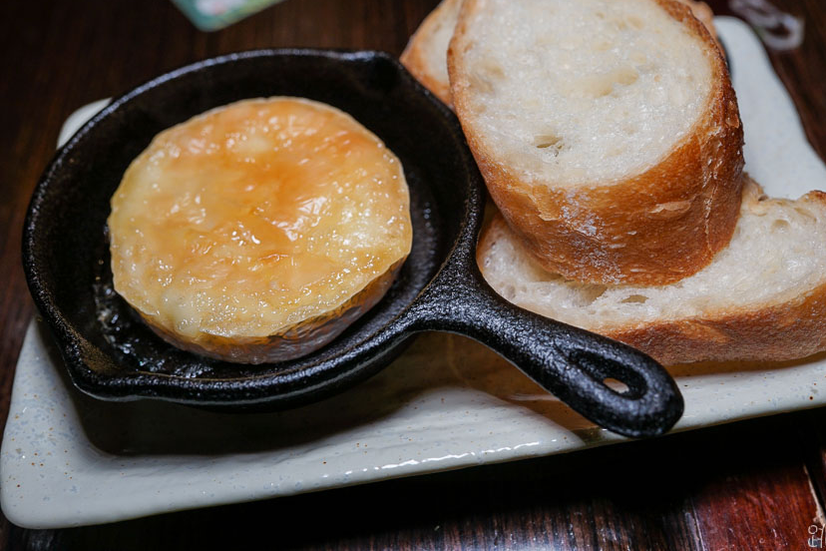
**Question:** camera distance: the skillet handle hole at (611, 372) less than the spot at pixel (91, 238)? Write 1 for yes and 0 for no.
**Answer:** 1

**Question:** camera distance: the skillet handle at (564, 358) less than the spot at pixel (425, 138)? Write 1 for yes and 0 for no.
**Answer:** 1

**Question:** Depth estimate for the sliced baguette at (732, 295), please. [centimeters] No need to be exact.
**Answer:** 31

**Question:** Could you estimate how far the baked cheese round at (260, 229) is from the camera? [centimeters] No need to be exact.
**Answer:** 32

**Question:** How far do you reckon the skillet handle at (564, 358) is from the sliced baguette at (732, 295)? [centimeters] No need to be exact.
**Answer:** 6

